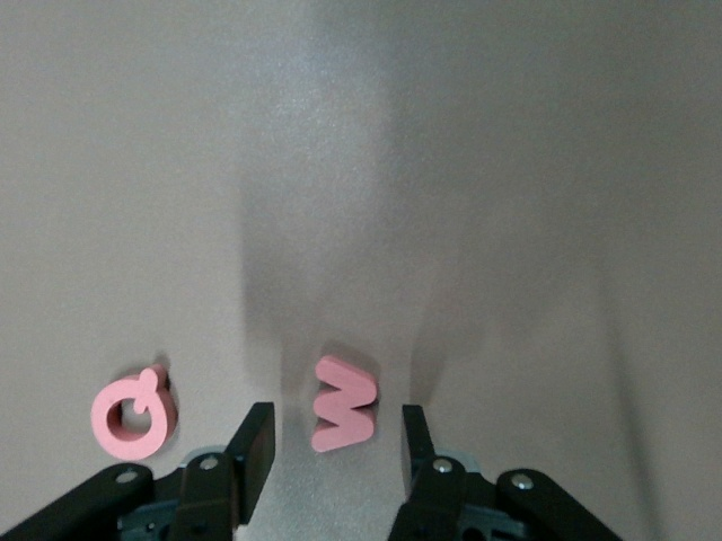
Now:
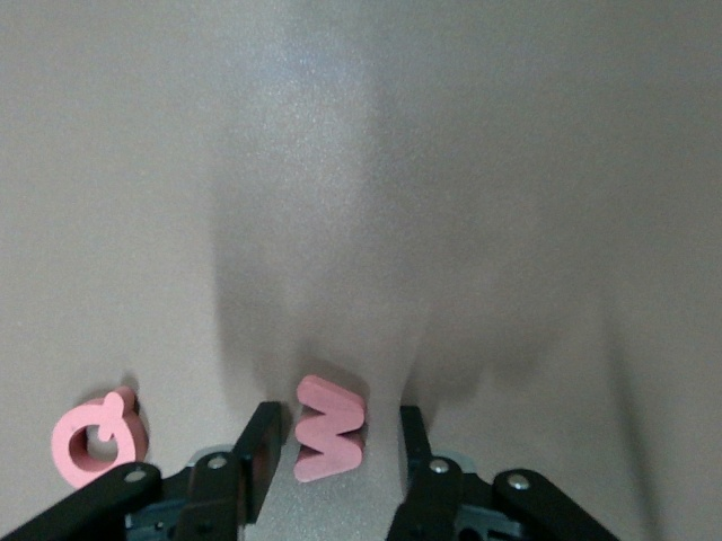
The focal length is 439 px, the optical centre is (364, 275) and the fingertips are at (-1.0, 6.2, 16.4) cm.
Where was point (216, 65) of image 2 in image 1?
[245, 75]
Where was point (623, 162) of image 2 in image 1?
[612, 165]
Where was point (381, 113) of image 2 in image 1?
[394, 119]
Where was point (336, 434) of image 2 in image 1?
[350, 408]
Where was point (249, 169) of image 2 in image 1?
[275, 168]
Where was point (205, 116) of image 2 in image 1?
[235, 121]
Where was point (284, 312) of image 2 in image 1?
[304, 298]
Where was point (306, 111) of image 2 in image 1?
[326, 116]
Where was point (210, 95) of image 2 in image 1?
[240, 101]
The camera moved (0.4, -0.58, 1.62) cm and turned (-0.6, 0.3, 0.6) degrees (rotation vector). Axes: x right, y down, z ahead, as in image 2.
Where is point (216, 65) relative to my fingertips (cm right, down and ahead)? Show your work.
In image 1: (245, 75)
Lens distortion: small
Corrected for the turn = (245, 75) rotated by (0.6, -0.3, -0.6) degrees = (240, 70)
Parallax in x = 240 − 216 = 24 px
Pixels from centre = 240 − 364 = -124 px
Depth = (focal length × move right − pixels from centre × move ahead) ÷ parallax = (439 × 0.4 − (-124) × 1.62) ÷ 24 = (175.6 − (-200.88)) ÷ 24 = 376.48 ÷ 24 = 15.7 cm
Right of the camera = (x − centre x) × depth ÷ focal length = (216 − 364) × 15.7 ÷ 439 = -5.3 cm
Down from the camera = (y − centre y) × depth ÷ focal length = (65 − 275) × 15.7 ÷ 439 = -7.5 cm
From the fingertips = (right, down, depth) − fingertips = (-5.3, -7.5, 15.7) − (-1.0, 6.2, 16.4) = (-4.3, -13.7, -0.7) cm
Between the fingers? no
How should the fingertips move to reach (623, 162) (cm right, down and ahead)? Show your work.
In image 1: (612, 165)
Lens distortion: small
Corrected for the turn = (612, 165) rotated by (0.6, -0.3, -0.6) degrees = (608, 158)
Parallax in x = 608 − 623 = -15 px
Pixels from centre = 608 − 364 = 244 px
Depth = (focal length × move right − pixels from centre × move ahead) ÷ parallax = (439 × 0.4 − 244 × 1.62) ÷ (-15) = (175.6 − 395.28) ÷ (-15) = -219.68 ÷ (-15) = 14.6 cm
Right of the camera = (x − centre x) × depth ÷ focal length = (623 − 364) × 14.6 ÷ 439 = 8.6 cm
Down from the camera = (y − centre y) × depth ÷ focal length = (162 − 275) × 14.6 ÷ 439 = -3.8 cm
From the fingertips = (right, down, depth) − fingertips = (8.6, -3.8, 14.6) − (-1.0, 6.2, 16.4) = (9.6, -10.0, -1.8) cm
Between the fingers? no
